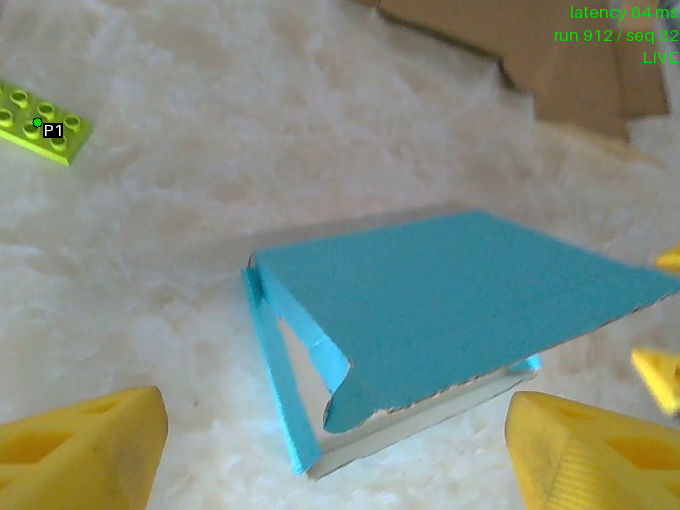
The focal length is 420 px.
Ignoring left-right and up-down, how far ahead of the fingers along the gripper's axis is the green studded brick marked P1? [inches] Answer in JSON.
{"value_in": 7.8}
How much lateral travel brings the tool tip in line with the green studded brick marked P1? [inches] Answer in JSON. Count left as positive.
{"left_in": 7.3}
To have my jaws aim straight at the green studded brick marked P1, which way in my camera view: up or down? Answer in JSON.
{"value": "up"}
